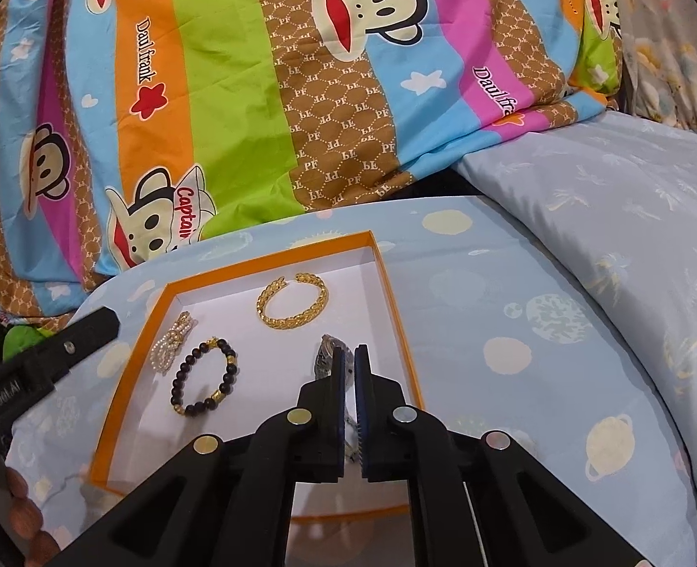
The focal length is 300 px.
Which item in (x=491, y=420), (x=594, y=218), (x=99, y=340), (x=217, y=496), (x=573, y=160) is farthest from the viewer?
(x=573, y=160)

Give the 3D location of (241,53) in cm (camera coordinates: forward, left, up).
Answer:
(34.3, 16.7, 35.7)

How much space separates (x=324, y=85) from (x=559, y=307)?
0.405 m

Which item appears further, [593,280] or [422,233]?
[422,233]

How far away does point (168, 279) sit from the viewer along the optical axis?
0.322 metres

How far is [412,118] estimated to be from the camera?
0.344 metres

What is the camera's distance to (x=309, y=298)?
0.801ft

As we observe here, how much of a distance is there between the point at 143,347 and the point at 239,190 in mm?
262

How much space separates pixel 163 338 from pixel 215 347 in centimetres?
5.5

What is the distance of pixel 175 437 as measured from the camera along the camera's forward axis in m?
0.163

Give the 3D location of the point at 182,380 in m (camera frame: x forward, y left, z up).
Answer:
(0.199, 0.129, -0.075)

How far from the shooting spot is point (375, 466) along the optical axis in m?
0.064

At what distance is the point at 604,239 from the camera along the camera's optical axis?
6.48 inches

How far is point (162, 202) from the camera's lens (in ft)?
1.260

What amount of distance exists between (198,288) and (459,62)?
0.465 m

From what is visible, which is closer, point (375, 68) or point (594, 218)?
point (594, 218)

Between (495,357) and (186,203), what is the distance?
0.435m

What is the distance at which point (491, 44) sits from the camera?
35.2 cm

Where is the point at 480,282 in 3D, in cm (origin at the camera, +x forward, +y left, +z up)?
(21.6, -10.1, 0.1)

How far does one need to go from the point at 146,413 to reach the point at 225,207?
302mm

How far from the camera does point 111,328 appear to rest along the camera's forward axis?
119 millimetres

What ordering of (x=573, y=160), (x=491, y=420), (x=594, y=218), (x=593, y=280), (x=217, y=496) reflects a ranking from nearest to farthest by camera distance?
(x=217, y=496) → (x=491, y=420) → (x=593, y=280) → (x=594, y=218) → (x=573, y=160)

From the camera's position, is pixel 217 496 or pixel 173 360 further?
pixel 173 360
